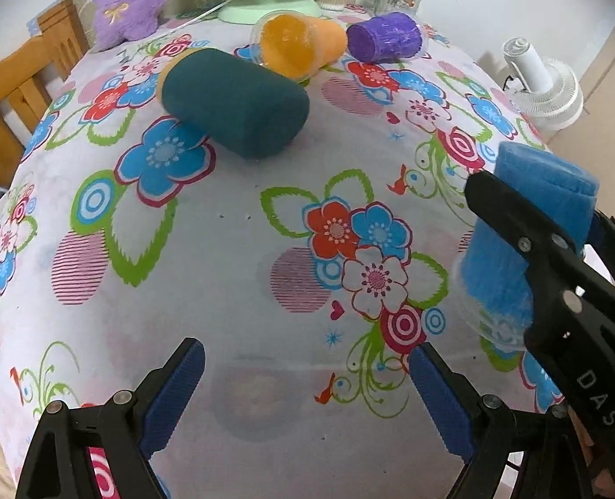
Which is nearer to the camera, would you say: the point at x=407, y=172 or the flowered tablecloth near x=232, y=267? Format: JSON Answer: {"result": "flowered tablecloth near x=232, y=267"}
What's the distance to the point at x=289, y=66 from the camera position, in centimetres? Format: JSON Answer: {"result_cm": 22.5}
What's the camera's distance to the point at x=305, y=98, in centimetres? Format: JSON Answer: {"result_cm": 16.4}
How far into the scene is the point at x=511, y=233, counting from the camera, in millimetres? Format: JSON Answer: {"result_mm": 78}
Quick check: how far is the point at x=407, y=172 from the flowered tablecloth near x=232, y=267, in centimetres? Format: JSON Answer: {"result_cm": 14.7}
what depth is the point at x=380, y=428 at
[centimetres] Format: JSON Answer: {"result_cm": 12.4}
